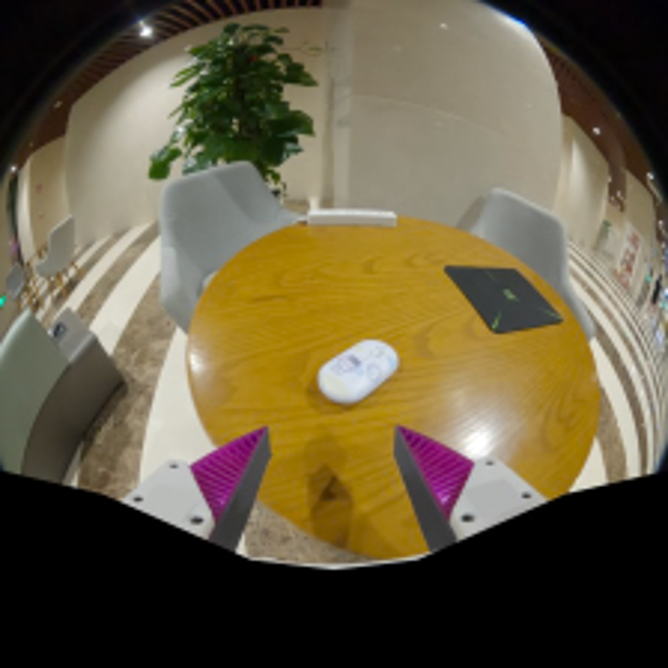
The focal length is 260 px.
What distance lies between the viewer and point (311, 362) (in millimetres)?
320

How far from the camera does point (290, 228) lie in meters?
0.619

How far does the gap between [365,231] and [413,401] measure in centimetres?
47.0

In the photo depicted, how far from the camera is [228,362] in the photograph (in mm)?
315

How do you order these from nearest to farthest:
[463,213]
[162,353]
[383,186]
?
[383,186]
[463,213]
[162,353]

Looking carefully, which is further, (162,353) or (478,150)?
(162,353)

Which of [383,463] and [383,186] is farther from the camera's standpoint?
[383,186]

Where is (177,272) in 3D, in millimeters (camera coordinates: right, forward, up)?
(-510, 722, 196)

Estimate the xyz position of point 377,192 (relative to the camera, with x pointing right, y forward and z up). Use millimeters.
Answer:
(187, 1015, 615)

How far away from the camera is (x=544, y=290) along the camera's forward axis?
1.580 ft

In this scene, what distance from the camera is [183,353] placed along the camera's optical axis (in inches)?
50.64

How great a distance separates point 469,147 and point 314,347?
1.232 m

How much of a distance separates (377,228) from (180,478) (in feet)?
2.179

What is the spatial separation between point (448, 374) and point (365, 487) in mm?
179

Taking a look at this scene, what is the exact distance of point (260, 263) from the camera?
1.604 ft

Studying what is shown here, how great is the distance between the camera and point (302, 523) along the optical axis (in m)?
0.185

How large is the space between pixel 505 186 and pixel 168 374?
6.830ft

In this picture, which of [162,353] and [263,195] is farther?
[162,353]

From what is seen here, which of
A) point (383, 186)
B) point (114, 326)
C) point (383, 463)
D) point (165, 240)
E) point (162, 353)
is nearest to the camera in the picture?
point (383, 463)

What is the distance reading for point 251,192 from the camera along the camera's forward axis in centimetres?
103.3

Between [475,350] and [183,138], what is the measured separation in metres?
1.980

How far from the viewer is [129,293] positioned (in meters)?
1.698

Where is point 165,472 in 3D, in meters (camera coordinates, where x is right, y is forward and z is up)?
(-0.074, 0.084, -0.061)
